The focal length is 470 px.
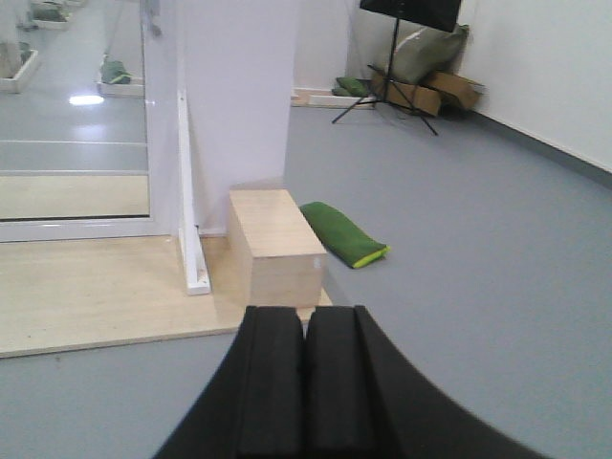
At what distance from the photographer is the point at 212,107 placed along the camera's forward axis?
1.674 meters

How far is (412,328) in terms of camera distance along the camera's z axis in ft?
5.084

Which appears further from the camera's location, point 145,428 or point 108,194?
point 108,194

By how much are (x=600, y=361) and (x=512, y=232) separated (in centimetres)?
84.7

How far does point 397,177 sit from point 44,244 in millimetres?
1856

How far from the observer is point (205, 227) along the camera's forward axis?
6.097 feet

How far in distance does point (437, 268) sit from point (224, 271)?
2.800 feet

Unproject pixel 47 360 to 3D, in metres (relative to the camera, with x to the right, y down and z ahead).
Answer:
(-0.662, 0.375, 1.236)

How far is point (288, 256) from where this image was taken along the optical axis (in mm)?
1425

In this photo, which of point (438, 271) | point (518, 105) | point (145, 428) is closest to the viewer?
point (145, 428)

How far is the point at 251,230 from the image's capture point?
1533 mm

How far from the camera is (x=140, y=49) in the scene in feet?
5.105

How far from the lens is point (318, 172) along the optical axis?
2.721 meters

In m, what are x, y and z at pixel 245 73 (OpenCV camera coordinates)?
(-0.205, -0.502, 1.661)

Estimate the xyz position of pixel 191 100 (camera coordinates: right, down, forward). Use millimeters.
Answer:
(-388, -400, 1644)

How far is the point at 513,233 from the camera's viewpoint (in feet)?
7.443

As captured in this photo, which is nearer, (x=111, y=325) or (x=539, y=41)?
(x=111, y=325)

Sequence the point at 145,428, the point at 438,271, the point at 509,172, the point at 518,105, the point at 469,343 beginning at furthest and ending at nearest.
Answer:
the point at 518,105, the point at 509,172, the point at 438,271, the point at 469,343, the point at 145,428

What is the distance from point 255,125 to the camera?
5.735ft

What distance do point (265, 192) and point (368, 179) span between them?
1.037m

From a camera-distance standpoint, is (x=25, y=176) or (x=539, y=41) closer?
(x=25, y=176)

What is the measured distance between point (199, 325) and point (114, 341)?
0.231 m

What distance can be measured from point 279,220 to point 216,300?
0.338 m
